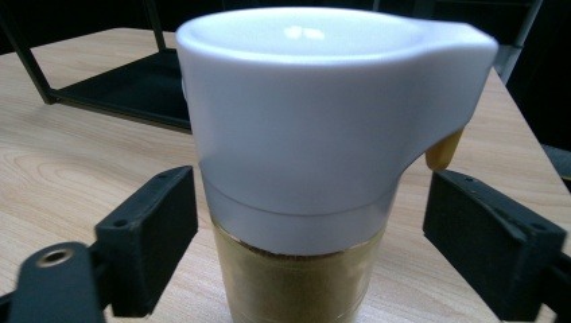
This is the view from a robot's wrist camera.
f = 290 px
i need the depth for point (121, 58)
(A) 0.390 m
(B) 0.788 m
A
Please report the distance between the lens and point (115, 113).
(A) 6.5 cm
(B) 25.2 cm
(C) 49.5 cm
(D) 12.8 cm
B
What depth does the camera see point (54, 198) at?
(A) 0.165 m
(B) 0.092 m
A
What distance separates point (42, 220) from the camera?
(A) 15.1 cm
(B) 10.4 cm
A
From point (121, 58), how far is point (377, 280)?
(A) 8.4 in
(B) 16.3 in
B
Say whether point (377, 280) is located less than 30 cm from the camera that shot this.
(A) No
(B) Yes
B
